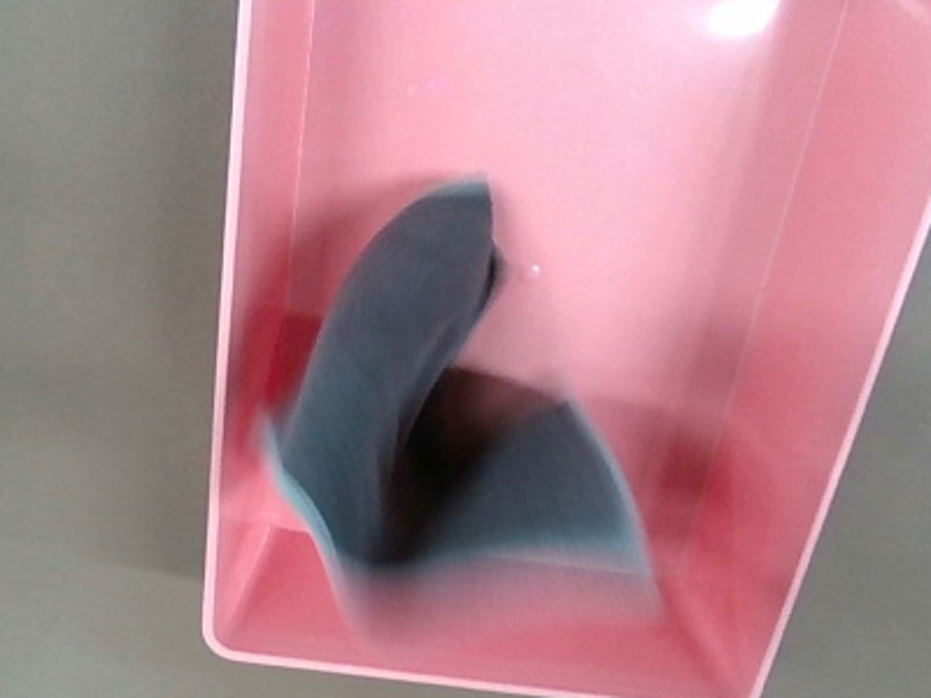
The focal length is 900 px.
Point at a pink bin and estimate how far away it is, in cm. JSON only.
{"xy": [706, 91], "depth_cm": 38.2}
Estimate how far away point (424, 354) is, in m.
0.382
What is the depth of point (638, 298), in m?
0.417
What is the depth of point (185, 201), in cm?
40.2
